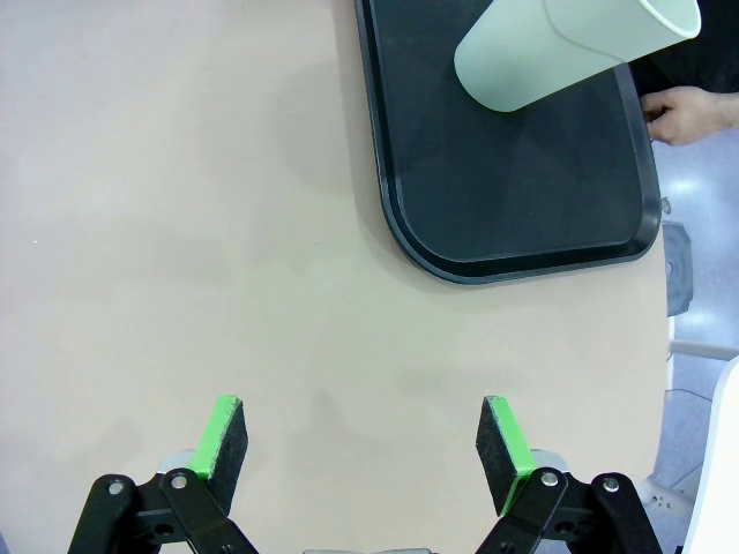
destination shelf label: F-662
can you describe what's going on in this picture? a pale green cup is on a black tray on a light beige table. a person's hand is by the right edge of the tray, and two black gripper fingers with bright green edges reach in from the bottom. part of a bluish floor shows on the right.
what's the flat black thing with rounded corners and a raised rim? a tray
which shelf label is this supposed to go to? F-662
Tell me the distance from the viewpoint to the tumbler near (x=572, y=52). ~17.7 centimeters
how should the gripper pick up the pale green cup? gently, around its sides
